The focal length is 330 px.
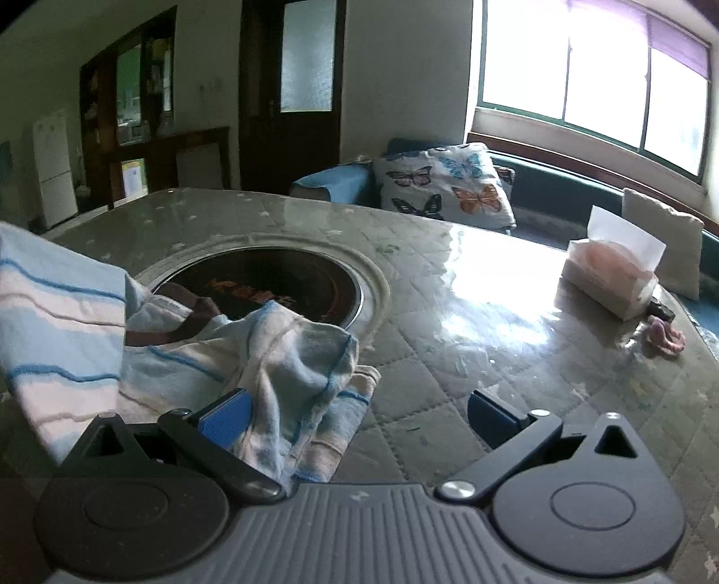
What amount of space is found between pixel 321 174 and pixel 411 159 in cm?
44.9

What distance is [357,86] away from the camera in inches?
68.36

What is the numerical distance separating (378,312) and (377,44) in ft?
6.630

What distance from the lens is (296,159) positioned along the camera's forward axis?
2.314 metres

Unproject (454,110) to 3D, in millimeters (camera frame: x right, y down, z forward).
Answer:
(539, -1149, 1620)

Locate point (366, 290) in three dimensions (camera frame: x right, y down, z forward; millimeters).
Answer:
(6, -22, 354)

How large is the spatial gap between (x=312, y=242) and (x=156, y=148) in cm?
211.4

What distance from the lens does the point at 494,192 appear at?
1396mm

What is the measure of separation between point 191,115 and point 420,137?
6.463 feet

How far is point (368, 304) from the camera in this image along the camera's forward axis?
330 millimetres

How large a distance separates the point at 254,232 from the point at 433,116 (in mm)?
1676

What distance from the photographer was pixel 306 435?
0.175 m

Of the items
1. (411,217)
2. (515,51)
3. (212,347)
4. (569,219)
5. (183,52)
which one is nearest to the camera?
(212,347)

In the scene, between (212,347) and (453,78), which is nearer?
(212,347)

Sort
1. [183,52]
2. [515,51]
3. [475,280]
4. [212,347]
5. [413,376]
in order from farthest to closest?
[183,52] → [515,51] → [475,280] → [413,376] → [212,347]

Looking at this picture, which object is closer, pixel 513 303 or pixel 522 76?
pixel 513 303

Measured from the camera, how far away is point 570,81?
1656 mm

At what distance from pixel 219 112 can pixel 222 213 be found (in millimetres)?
2294

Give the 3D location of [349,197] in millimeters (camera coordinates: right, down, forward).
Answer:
(-47, -507, 1449)

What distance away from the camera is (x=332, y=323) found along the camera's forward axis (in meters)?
0.303

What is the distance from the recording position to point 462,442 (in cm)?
19.5

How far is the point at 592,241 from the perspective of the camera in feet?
1.200

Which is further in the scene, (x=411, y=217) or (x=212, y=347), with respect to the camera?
(x=411, y=217)
